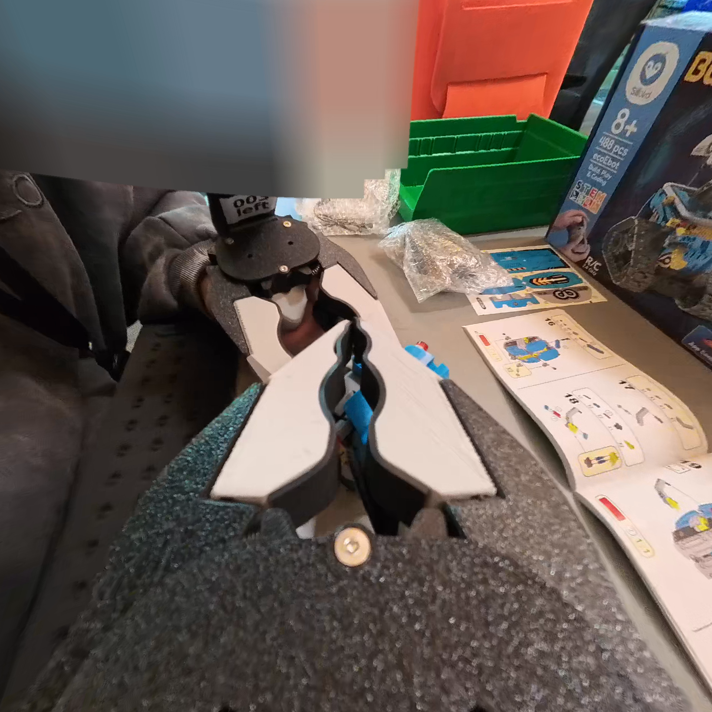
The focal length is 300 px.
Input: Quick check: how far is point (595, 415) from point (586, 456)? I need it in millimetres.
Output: Roughly 41 millimetres.
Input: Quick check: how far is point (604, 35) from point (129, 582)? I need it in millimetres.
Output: Roughly 1351 millimetres.
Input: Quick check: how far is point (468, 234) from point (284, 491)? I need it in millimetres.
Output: Roughly 500 millimetres.
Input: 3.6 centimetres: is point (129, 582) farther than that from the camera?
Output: yes
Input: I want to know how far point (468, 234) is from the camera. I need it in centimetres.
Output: Roughly 47.0 centimetres from the viewpoint.
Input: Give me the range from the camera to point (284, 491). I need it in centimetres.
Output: It's 6.5 centimetres away.
